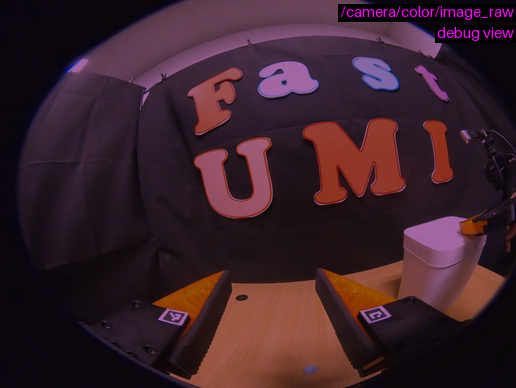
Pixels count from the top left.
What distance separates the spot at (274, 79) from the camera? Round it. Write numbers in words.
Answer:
fifty-six centimetres
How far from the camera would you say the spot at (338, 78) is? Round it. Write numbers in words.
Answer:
forty-nine centimetres
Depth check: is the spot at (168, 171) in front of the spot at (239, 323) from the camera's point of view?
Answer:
no
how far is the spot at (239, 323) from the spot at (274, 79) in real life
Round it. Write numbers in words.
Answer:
one hundred three centimetres
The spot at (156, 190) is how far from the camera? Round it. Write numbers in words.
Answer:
seventy centimetres
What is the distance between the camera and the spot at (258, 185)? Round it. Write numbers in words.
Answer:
sixty-three centimetres
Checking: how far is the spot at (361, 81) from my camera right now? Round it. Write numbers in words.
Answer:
forty-five centimetres
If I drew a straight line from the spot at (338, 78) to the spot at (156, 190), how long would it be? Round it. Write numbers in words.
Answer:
ninety-six centimetres
